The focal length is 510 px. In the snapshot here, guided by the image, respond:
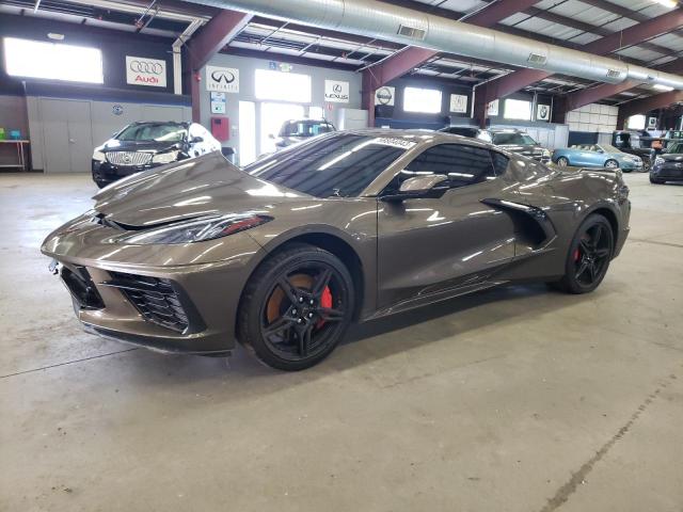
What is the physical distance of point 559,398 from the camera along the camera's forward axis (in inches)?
88.0

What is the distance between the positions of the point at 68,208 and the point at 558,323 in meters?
6.83

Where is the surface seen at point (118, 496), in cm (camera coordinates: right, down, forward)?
(-69, 74, 156)

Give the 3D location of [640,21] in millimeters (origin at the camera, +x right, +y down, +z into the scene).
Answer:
(10479, -8200, 17703)

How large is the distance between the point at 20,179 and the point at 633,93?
31.6 m

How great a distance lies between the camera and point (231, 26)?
13.3m

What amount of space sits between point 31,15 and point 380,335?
15751 millimetres

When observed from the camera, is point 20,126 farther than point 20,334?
Yes

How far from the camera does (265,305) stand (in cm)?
224

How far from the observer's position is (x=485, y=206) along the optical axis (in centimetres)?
304

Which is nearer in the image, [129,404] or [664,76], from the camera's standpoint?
[129,404]

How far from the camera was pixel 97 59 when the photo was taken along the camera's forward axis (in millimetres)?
15094

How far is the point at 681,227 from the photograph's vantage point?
7.02 metres

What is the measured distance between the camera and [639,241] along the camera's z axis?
19.6ft

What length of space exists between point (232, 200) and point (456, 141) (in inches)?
57.7

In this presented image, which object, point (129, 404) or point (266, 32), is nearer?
point (129, 404)

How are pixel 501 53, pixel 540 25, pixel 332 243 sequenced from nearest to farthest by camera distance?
pixel 332 243
pixel 501 53
pixel 540 25

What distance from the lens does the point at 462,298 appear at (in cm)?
363

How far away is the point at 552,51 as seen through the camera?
15.2 metres

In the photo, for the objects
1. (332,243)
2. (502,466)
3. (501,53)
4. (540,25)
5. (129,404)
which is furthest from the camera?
(540,25)

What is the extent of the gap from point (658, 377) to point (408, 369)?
1.22m

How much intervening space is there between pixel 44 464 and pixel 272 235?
3.83 feet

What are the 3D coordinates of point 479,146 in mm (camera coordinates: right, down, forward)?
(875, -692, 3201)
